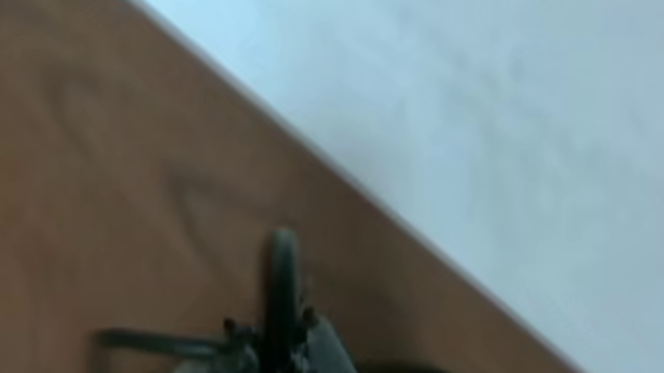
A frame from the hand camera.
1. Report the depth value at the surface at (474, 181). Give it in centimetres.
It's roughly 45.0 centimetres from the lens.
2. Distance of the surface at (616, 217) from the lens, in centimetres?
The depth is 42.1 centimetres.
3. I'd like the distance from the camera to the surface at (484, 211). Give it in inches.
Somewhere near 18.2 inches.
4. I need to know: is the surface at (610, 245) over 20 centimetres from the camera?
Yes.
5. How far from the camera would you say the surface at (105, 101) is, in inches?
Around 16.9 inches.
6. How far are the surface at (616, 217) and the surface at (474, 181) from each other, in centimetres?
Approximately 8.7 centimetres.
